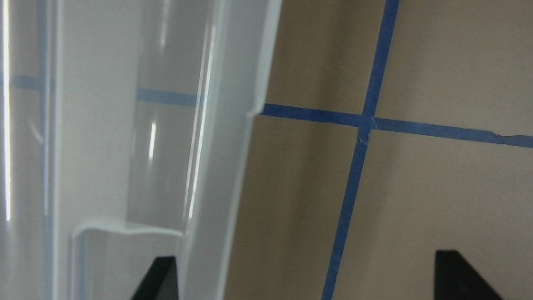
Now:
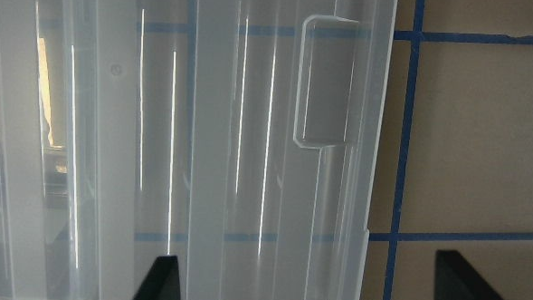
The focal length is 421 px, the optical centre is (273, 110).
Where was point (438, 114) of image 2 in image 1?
[385, 221]
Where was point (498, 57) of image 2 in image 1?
[475, 159]
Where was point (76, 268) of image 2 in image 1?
out of view
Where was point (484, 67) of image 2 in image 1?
[455, 170]
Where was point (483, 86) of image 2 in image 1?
[450, 193]
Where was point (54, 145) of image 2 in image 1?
out of view
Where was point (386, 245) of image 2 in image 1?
out of view
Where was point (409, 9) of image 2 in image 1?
[360, 87]
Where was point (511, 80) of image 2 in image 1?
[489, 188]
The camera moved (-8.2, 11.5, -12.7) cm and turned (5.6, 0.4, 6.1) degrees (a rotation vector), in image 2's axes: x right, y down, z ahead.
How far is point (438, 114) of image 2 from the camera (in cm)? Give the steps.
Match in image 1: (385, 221)
Lens distortion: small
With the camera's turn undone = (385, 221) rotated by (-5.6, -0.4, -6.1) degrees = (399, 253)
Disparity in y = 253 - 114 = 139 px
Pixels from centre = 253 - 110 = 143 px
Depth = (focal length * move down - pixels from centre * move ahead) / disparity = (421 * 11.5 - 143 * (-12.7)) / 139 = (4841.5 - (-1816.1)) / 139 = 6657.6 / 139 = 47.9 cm
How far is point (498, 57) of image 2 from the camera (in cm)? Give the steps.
Match in image 1: (475, 159)
Lens distortion: small
With the camera's turn undone = (475, 159) rotated by (-5.6, -0.4, -6.1) degrees = (480, 179)
Disparity in y = 179 - 57 = 122 px
Pixels from centre = 179 - 110 = 69 px
Depth = (focal length * move down - pixels from centre * move ahead) / disparity = (421 * 11.5 - 69 * (-12.7)) / 122 = (4841.5 - (-876.3)) / 122 = 5717.8 / 122 = 46.9 cm
